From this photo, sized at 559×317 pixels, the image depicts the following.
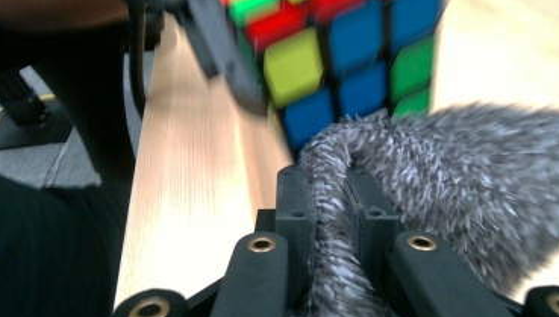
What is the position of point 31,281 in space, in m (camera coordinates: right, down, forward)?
(-0.158, 0.078, 0.213)

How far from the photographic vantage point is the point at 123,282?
18.9 cm

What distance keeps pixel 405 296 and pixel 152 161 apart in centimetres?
22.9

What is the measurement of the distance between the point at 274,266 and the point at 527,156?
0.238 feet

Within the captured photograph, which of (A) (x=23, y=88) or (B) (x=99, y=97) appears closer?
(B) (x=99, y=97)

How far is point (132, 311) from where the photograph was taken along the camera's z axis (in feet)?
0.180

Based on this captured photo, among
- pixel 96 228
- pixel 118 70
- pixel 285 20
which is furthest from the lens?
pixel 118 70

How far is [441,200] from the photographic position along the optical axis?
0.083 m

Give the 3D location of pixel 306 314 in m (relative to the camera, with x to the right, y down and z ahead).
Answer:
(0.006, 0.035, 0.072)

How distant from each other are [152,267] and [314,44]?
162 mm

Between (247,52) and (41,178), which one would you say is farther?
(41,178)

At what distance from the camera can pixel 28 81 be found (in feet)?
4.540

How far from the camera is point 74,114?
1.423 ft

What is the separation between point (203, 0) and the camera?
98 mm

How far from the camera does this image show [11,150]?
122.3 cm

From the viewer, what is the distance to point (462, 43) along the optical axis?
0.349m

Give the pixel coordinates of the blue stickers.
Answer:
(359, 59)

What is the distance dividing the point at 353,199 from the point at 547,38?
0.404 meters
